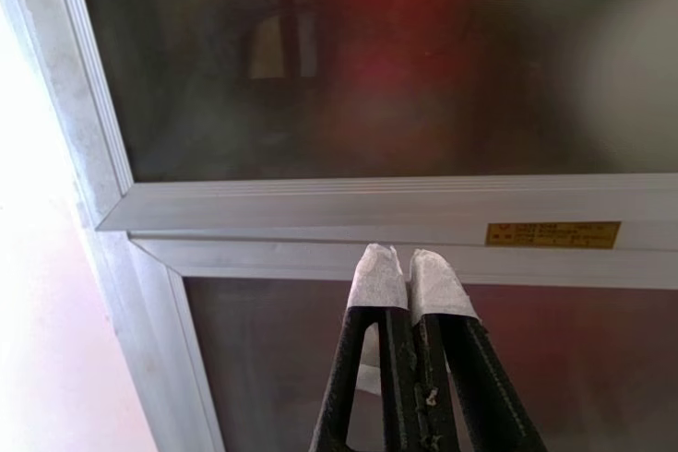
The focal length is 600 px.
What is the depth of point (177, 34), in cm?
33.7
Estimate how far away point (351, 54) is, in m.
0.337
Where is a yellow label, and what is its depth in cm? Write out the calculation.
Position in the image: (552, 232)
Edge pixels: (486, 235), (616, 235)
Size in pixels = 616 − 486 = 130 px
Real size ≈ 8.5 cm
Distance = focal length × real size / size in pixels = 600 × 8.5 / 130 = 39.2 cm
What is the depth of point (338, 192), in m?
0.389
